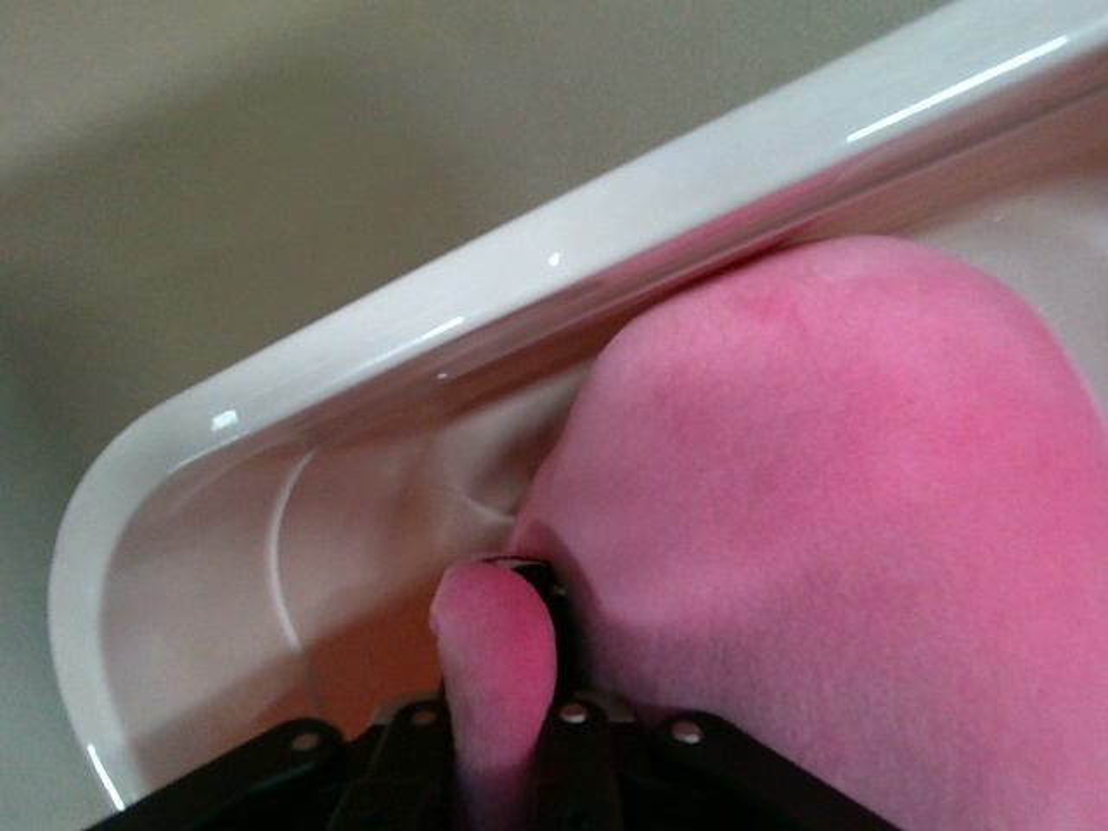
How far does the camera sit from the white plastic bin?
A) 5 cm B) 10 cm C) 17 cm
C) 17 cm

